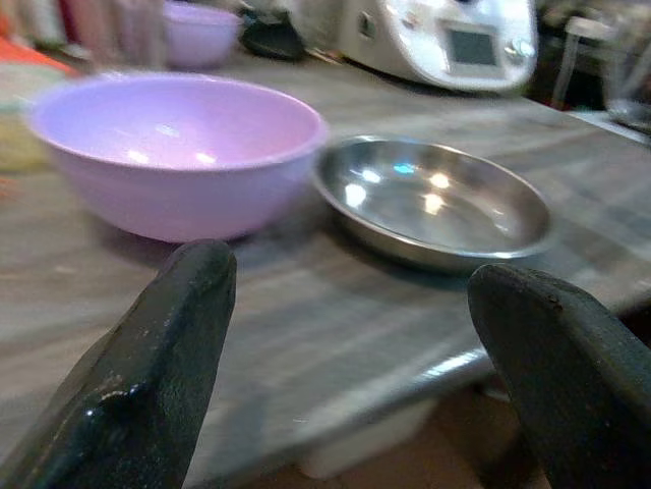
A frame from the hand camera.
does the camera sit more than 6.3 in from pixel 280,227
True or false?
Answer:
True
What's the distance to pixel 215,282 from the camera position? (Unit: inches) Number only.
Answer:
3.3
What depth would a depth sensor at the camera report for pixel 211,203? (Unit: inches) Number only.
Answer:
6.8
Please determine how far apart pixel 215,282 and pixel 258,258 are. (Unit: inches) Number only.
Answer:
5.5
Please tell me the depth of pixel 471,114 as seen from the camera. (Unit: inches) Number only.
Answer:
20.9
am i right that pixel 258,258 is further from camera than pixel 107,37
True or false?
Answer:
False
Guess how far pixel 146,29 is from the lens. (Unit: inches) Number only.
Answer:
13.8
